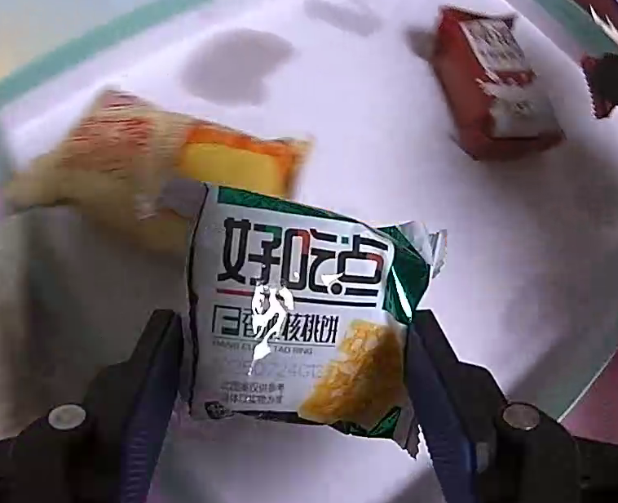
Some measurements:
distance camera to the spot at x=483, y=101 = 7.8 in
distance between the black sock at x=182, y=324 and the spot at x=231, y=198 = can't see any black sock
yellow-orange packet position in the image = x=169, y=164
